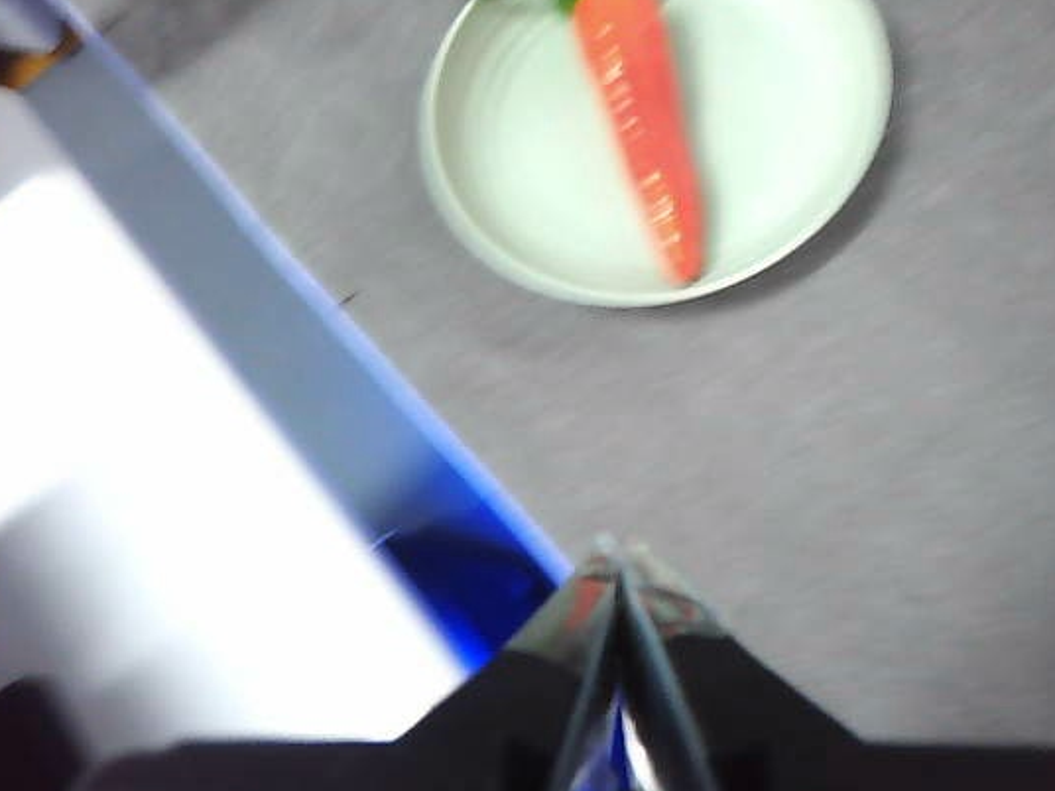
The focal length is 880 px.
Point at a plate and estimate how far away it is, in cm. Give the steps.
Location: (778, 36)
Edges: (439, 209), (882, 29)
Apparent size = sqrt((882 - 439)^2 + (209 - 29)^2) = 478 px
Actual size: about 20.3 cm
Depth = focal length * actual size / apparent size = 880 * 20.3 / 478 = 37.4 cm
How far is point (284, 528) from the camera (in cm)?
36.4
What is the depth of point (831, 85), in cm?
38.8
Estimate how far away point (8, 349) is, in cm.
40.7
